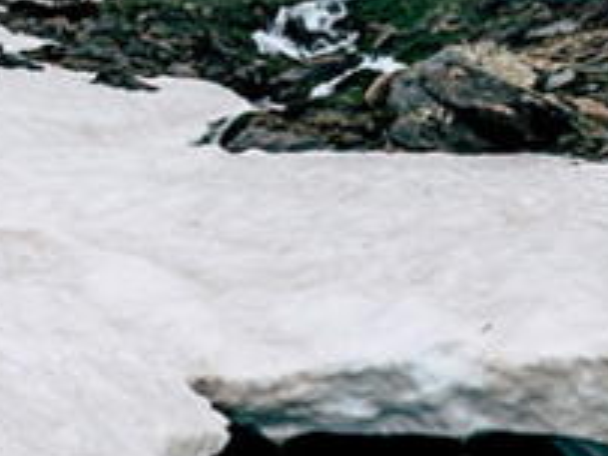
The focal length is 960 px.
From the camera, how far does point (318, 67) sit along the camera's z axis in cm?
3661

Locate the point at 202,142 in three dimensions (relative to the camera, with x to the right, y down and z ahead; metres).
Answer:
(-2.63, -2.16, 24.08)

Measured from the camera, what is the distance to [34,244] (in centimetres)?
1254

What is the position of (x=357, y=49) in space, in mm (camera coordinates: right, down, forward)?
(2297, -8180, 44610)

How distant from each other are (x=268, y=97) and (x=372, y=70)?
3.76 meters

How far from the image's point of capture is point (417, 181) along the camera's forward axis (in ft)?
49.6

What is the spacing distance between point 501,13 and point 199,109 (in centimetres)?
1915

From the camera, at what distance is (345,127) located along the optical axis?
22.1 m

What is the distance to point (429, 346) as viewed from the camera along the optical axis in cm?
895

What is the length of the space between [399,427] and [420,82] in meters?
13.7

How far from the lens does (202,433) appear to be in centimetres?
837

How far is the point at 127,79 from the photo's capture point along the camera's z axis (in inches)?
1187

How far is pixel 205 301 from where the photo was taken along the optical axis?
1069cm

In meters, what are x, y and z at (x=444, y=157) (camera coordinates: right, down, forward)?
(2.49, -1.29, 18.06)

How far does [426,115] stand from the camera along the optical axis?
20574 millimetres
